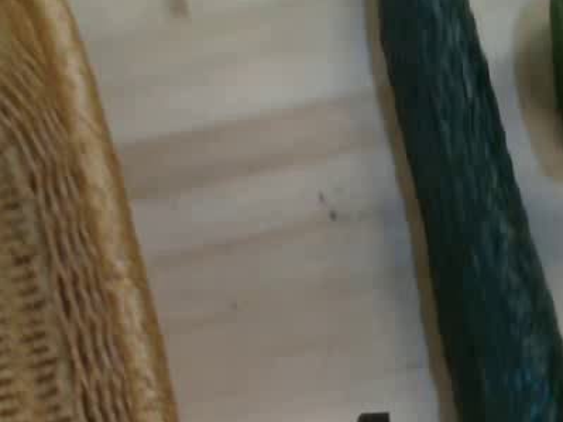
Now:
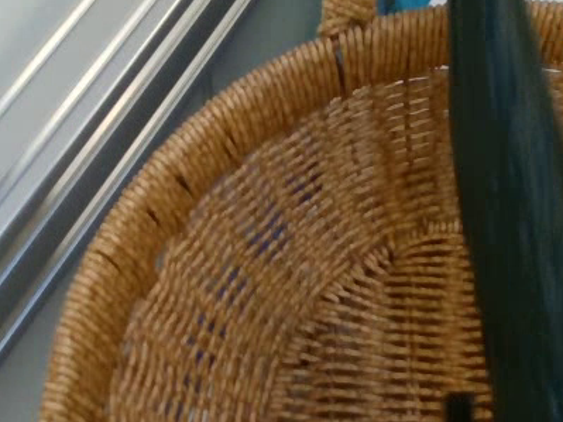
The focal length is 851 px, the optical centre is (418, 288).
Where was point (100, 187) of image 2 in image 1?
out of view
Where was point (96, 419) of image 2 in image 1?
out of view
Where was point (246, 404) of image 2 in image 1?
out of view
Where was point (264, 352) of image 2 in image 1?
out of view
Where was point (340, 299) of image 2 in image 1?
out of view
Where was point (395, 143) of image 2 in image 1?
out of view
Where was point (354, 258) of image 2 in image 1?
out of view
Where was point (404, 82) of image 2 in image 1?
out of view
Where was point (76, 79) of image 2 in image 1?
out of view
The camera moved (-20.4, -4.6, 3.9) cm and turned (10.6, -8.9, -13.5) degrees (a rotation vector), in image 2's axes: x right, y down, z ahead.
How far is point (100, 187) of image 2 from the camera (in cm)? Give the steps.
In image 1: out of view, so can't triangulate
Depth ≈ 40.8 cm
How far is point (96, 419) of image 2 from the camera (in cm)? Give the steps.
In image 1: out of view, so can't triangulate
Depth ≈ 24.4 cm
